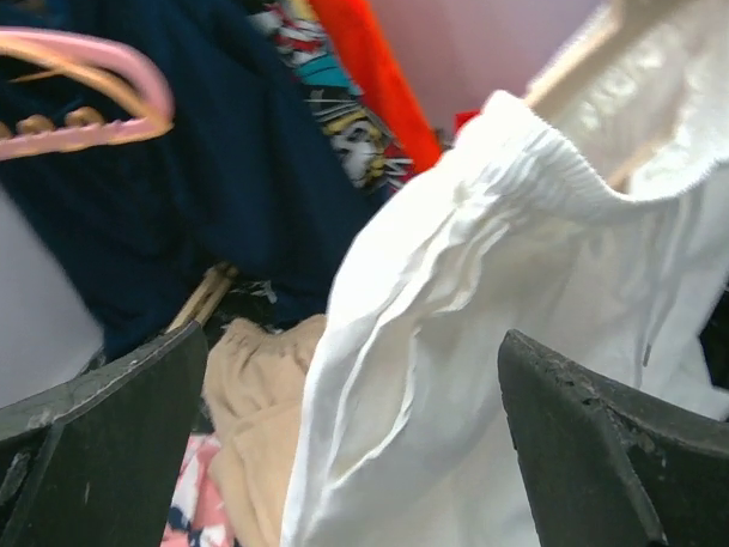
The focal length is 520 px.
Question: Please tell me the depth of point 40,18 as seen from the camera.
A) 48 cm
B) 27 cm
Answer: A) 48 cm

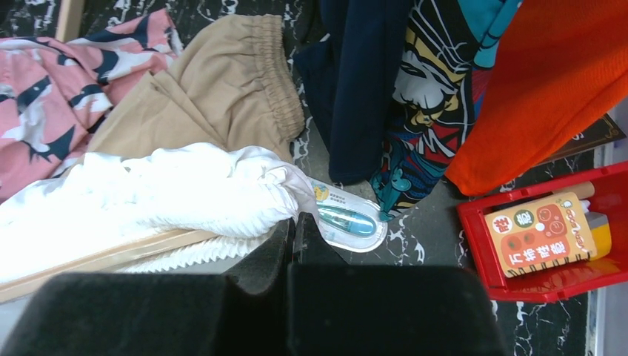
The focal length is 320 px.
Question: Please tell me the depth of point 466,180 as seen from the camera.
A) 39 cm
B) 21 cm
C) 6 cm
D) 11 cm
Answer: A) 39 cm

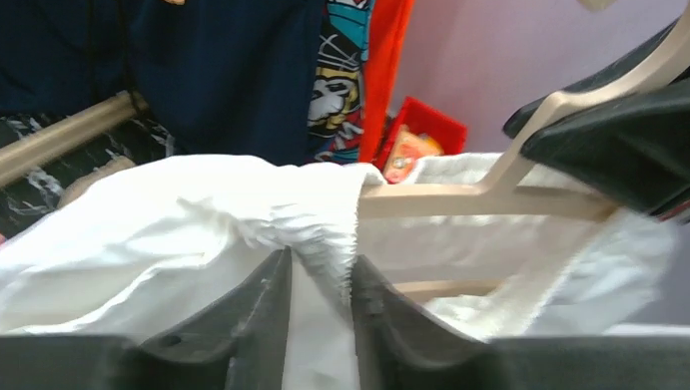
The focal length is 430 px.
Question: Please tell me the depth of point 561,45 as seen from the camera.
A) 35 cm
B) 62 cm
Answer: B) 62 cm

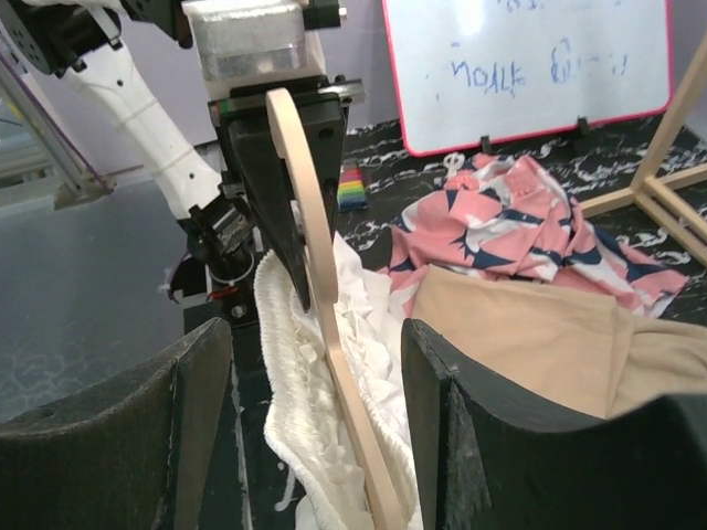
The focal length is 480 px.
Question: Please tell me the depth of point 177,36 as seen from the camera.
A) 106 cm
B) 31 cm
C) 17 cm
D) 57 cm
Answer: B) 31 cm

